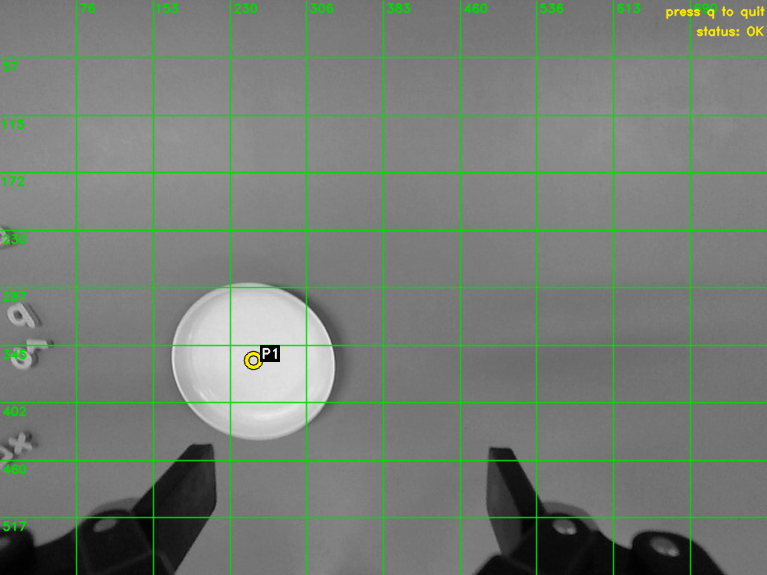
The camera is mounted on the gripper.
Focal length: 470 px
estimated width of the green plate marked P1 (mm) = 199
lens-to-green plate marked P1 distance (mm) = 583
